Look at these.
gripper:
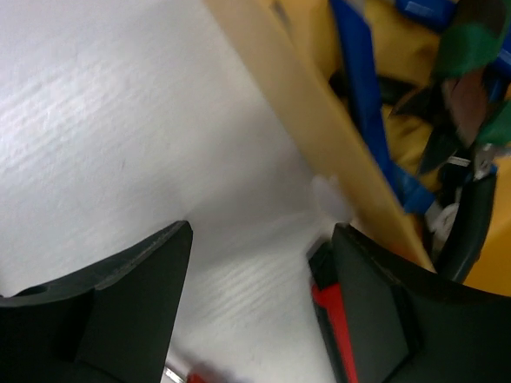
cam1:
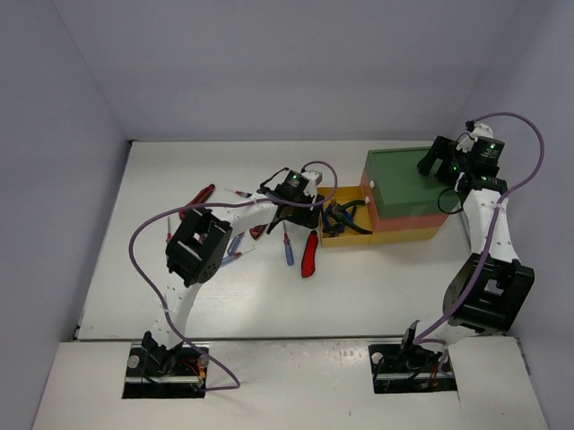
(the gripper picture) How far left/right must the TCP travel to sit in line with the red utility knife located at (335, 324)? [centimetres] Right by 3.5cm
